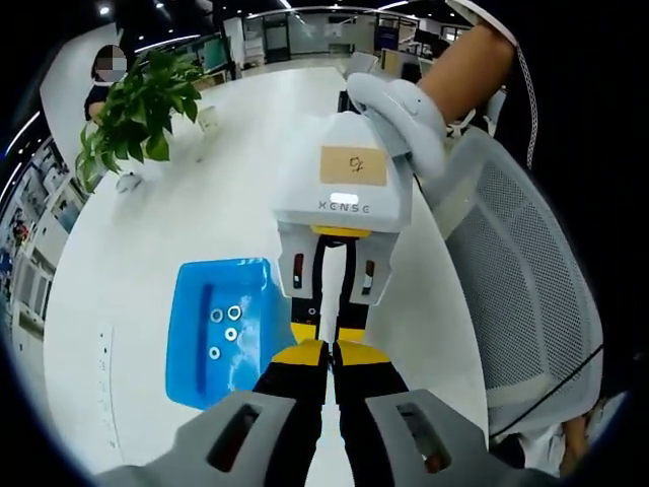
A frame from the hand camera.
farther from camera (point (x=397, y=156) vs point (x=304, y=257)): point (x=304, y=257)
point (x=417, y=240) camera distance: 30.0 cm
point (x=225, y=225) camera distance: 32.4 cm
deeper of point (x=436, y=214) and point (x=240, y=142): point (x=240, y=142)
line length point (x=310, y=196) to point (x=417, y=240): 26.1 cm
